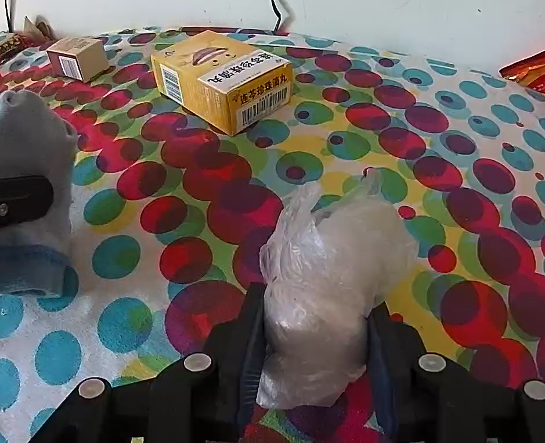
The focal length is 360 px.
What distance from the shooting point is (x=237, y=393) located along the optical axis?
2.80 inches

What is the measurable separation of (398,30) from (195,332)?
274mm

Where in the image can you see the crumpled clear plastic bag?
[332, 275]

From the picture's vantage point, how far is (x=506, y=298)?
0.425 feet

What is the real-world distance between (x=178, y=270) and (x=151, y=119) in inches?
4.56

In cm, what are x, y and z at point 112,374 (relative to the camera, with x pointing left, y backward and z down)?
(6.3, -11.9, 5.9)

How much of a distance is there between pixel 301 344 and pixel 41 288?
0.369ft

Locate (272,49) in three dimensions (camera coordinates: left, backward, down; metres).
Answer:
(0.003, -0.269, -0.140)

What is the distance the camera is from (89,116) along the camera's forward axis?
223mm

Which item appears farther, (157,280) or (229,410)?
(157,280)

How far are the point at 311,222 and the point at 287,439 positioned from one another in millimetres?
74

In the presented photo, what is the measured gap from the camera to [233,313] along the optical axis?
0.444ft

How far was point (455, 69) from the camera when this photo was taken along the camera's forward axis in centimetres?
24.6

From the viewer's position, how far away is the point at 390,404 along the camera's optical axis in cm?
6.7

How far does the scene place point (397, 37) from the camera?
26.1 centimetres

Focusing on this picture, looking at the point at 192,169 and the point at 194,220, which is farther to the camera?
the point at 192,169

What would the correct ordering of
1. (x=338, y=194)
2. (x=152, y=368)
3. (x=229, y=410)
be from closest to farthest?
(x=229, y=410) → (x=152, y=368) → (x=338, y=194)

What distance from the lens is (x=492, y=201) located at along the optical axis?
0.163 metres
